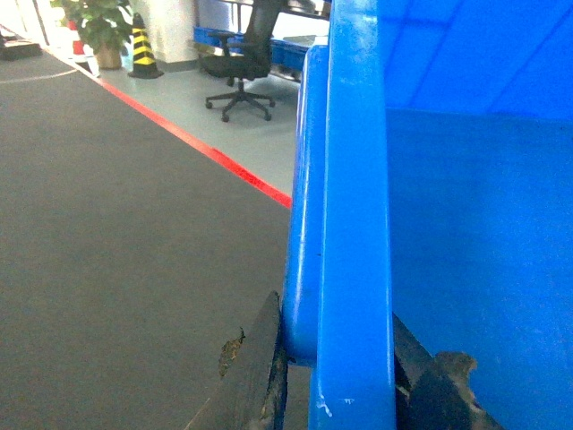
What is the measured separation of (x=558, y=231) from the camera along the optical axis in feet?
0.860

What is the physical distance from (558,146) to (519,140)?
3.0 centimetres

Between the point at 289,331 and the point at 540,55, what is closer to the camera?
the point at 289,331

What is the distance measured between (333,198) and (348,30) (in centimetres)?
5.9

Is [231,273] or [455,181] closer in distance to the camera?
[455,181]

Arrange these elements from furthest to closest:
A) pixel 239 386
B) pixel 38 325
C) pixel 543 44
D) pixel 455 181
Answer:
pixel 38 325 > pixel 455 181 > pixel 543 44 > pixel 239 386

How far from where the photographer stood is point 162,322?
41.0 cm

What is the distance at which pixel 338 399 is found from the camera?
0.210ft

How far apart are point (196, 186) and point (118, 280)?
0.840 feet

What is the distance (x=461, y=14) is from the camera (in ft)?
0.699

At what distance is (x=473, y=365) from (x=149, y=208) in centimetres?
60.4

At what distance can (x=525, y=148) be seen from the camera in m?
0.287

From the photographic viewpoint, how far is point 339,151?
8.5 centimetres

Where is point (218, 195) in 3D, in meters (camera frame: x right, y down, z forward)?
(-0.138, -0.048, 0.644)

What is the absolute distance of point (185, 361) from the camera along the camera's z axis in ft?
1.221

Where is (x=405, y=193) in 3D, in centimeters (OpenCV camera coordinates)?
(8.0, -2.2, 26.8)

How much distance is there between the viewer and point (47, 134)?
32.44 inches
